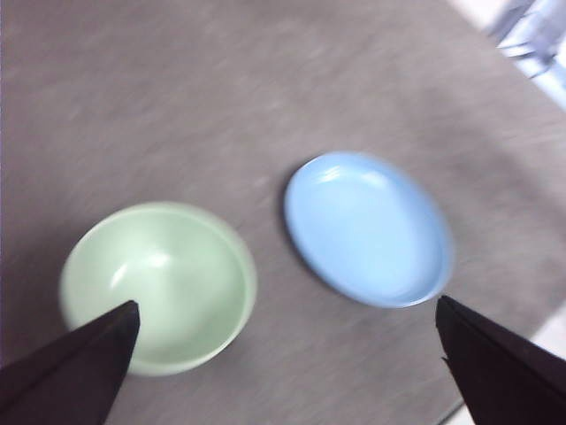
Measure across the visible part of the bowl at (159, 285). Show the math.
True size ≈ 13.8 cm
Edges: (87, 232), (234, 338)
Size in pixels = √((234 - 87)² + (338 - 232)²) = 181 px
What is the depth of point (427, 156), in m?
0.606
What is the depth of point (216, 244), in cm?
35.9
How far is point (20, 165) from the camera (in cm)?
37.8
